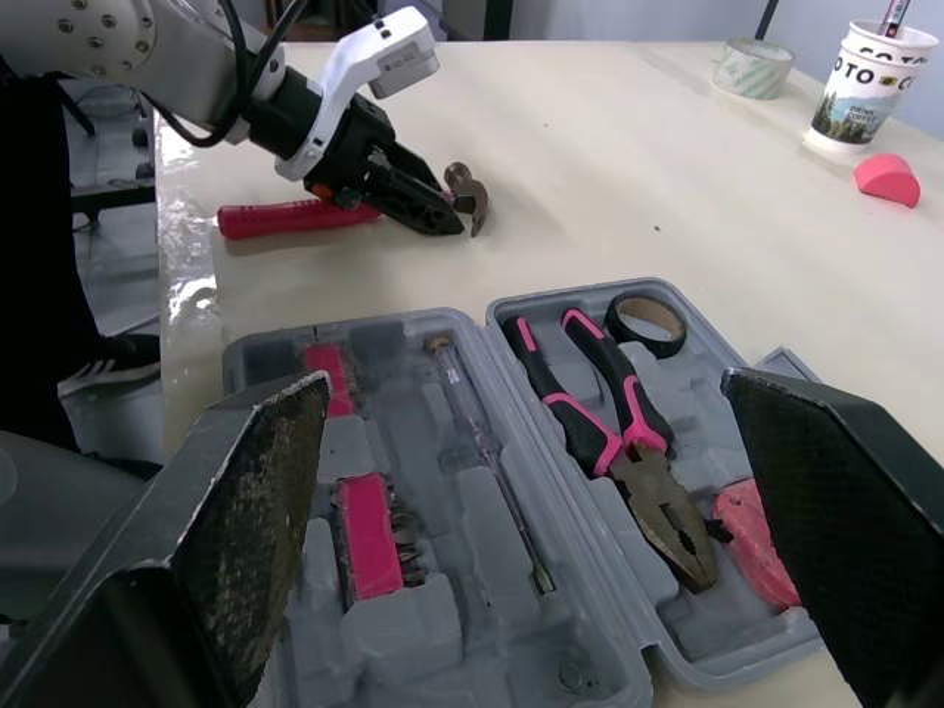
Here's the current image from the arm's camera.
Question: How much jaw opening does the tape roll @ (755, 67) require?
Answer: 7.7 cm

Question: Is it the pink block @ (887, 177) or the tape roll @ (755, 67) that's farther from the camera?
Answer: the tape roll

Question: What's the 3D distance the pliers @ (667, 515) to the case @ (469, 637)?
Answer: 9.3 cm

